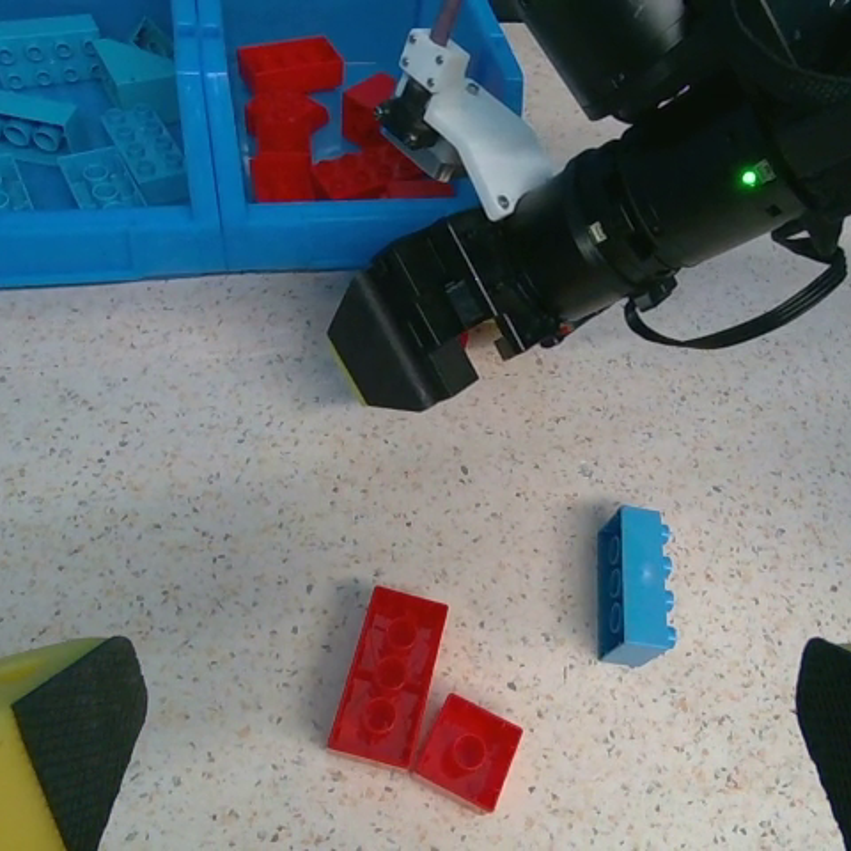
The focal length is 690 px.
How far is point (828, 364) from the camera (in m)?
0.431
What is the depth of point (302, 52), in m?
0.470
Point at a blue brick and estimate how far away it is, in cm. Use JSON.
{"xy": [38, 52], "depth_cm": 41.8}
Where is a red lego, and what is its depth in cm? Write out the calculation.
Pixel: (470, 745)
Endpoints: (450, 791), (491, 713)
Apparent size = √((491 − 450)² + (791 − 713)²) = 88 px
Real size ≈ 3.1 cm
Depth = focal length × real size / apparent size = 690 × 3.1 / 88 = 24.3 cm
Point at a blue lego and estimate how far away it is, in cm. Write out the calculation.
Pixel: (635, 603)
Endpoints: (629, 507), (639, 664)
Apparent size = √((639 − 629)² + (664 − 507)²) = 157 px
Real size ≈ 6.8 cm
Depth = focal length × real size / apparent size = 690 × 6.8 / 157 = 29.9 cm
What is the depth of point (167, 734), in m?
0.262
